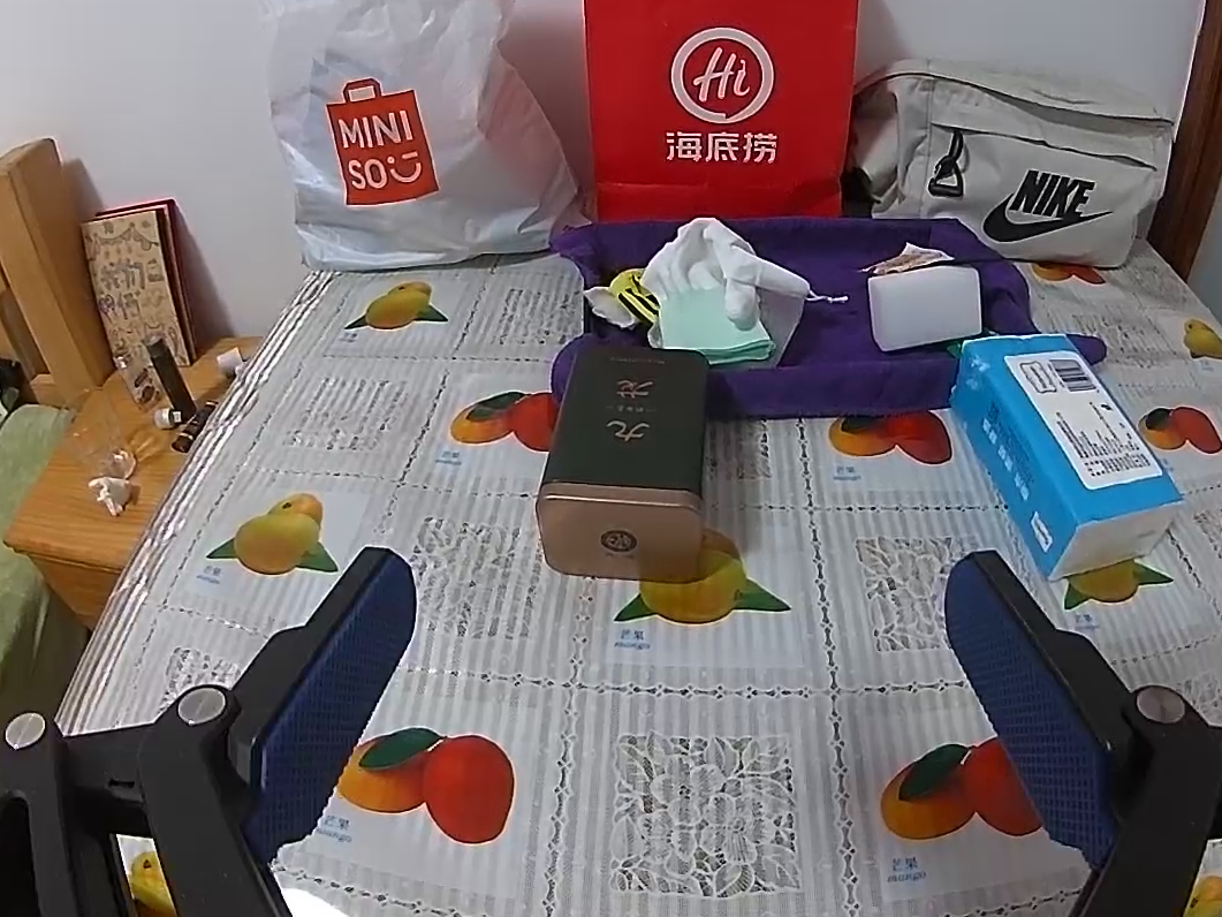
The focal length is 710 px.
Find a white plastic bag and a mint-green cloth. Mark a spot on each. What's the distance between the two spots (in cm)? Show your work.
White plastic bag: pixel (419, 152), depth ≈ 50.0 cm
Mint-green cloth: pixel (695, 318), depth ≈ 46.2 cm
Gap in the image plane ≈ 24.7 cm
Depth gap = 50.0 − 46.2 = 3.8 cm
Distance = √(gap in the image plane² + depth gap²) = √(24.7² + 3.8²) = 25.0 cm
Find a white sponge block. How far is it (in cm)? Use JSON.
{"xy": [919, 308], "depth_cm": 48.5}
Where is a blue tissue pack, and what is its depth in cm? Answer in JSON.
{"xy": [1085, 490], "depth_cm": 33.2}
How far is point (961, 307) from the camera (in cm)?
48.4
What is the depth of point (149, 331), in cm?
73.3
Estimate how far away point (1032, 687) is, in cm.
8.1
